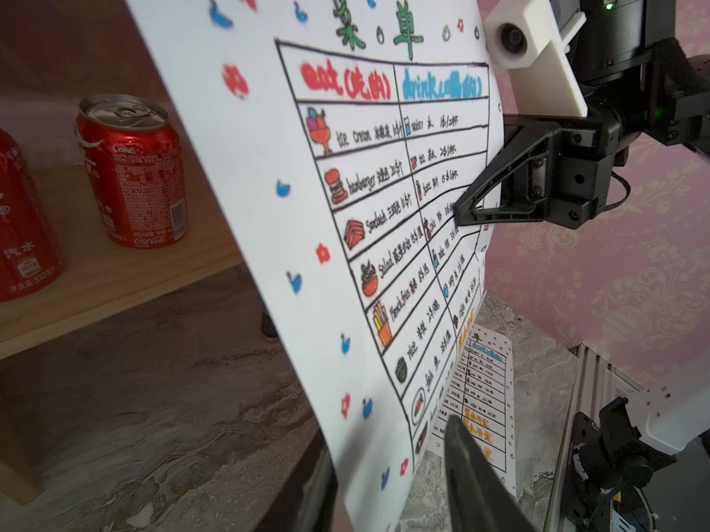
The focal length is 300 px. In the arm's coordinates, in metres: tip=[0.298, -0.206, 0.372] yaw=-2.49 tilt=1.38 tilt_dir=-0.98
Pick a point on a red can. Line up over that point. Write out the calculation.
Red can: pixel (128, 137)
Spot straight below the gripper: (385, 441)
Error right in the image ≈ -0.196 m
Error up in the image ≈ 0.182 m
Image right, in the arm's axes = (cos(yaw), sin(yaw)) = (cos(-2.49), sin(-2.49)) = (-0.795, -0.606)
Image up, in the arm's axes = (-sin(yaw), cos(yaw)) = (0.606, -0.795)
Move = error right × image right + error up × image up = -0.196 × (-0.795, -0.606) + 0.182 × (0.606, -0.795) = (0.266, -0.026) m
Target = tip + move = (0.298, -0.206) + (0.266, -0.026) = (0.564, -0.232) m
Length of the move = √(0.266² + (-0.026)²) = 0.267 m
Lined up before the move (within 0.02 m)? 0.267 ≥ 0.02, so no
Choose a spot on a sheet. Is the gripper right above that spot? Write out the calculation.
Sheet: pixel (338, 106)
Spot straight below the gripper: (385, 441)
Error right in the image ≈ -0.041 m
Error up in the image ≈ 0.052 m
Image right, in the arm's axes = (cos(yaw), sin(yaw)) = (cos(-2.49), sin(-2.49)) = (-0.795, -0.606)
Image up, in the arm's axes = (-sin(yaw), cos(yaw)) = (0.606, -0.795)
Move = error right × image right + error up × image up = -0.041 × (-0.795, -0.606) + 0.052 × (0.606, -0.795) = (0.064, -0.016) m
Target = tip + move = (0.298, -0.206) + (0.064, -0.016) = (0.362, -0.222) m
Length of the move = √(0.064² + (-0.016)²) = 0.066 m
Lined up (within 0.02 m)? 0.066 ≥ 0.02, so no
